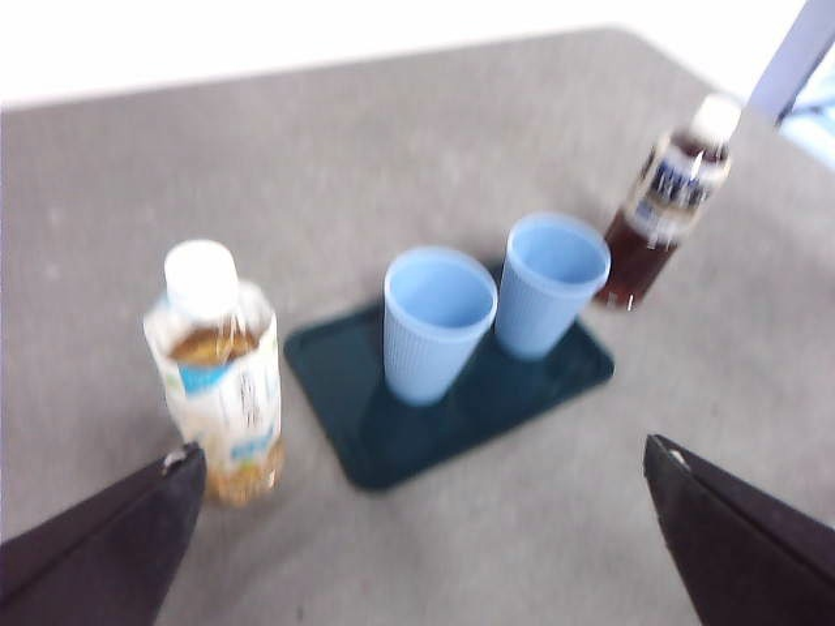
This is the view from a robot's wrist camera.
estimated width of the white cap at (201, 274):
3.5cm
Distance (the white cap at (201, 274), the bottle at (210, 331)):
3.5cm
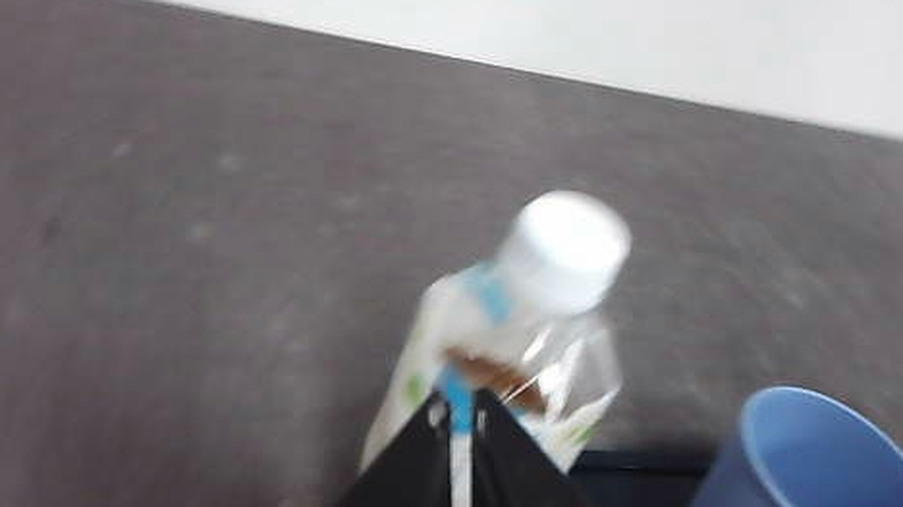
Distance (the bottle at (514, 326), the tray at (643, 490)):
25.7cm
